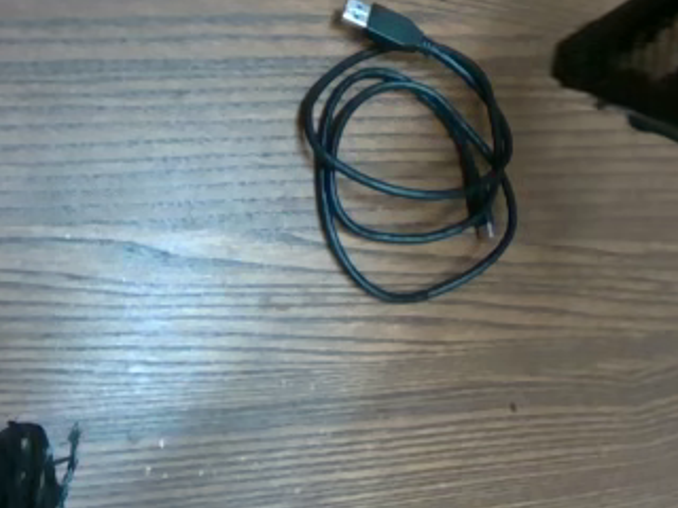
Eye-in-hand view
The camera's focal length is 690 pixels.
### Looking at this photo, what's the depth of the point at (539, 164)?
roughly 36.7 cm

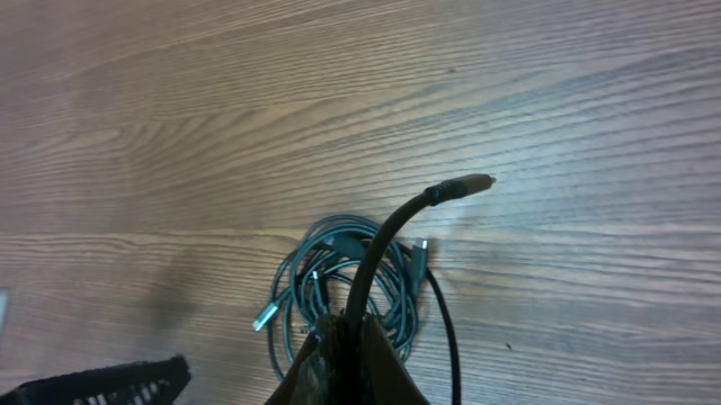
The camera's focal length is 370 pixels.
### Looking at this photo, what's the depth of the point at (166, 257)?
roughly 38.0 cm

